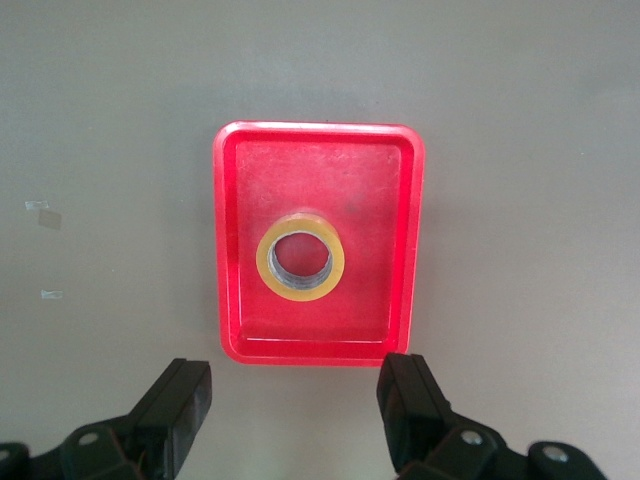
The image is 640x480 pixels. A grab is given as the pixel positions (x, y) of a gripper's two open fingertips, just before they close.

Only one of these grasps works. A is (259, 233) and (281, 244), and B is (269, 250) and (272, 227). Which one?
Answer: A

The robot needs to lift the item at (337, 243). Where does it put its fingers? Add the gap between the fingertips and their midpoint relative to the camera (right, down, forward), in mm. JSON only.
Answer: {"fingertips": [[252, 244], [283, 250]], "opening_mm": 43, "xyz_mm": [-73, 8, 522]}

